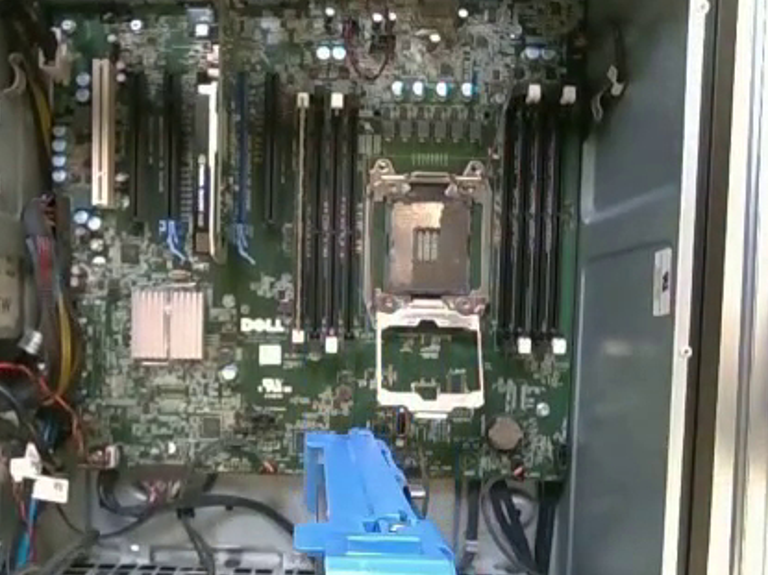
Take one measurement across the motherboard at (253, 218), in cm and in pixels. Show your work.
Physical size ≈ 31.0 cm
Opposite edges: (68, 212), (575, 230)
Size in the image = sqrt((575 - 68)^2 + (230 - 212)^2) = 507 px
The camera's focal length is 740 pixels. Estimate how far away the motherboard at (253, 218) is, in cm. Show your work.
Distance = focal length * physical size / size in the image = 740 * 31.0 / 507 = 45.2 cm
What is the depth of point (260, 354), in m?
0.457
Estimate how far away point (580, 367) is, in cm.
45.1
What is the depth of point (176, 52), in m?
0.447
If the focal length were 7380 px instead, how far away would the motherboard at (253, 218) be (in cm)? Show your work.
Distance = focal length * physical size / size in the image = 7380 * 31.0 / 507 = 451.2 cm
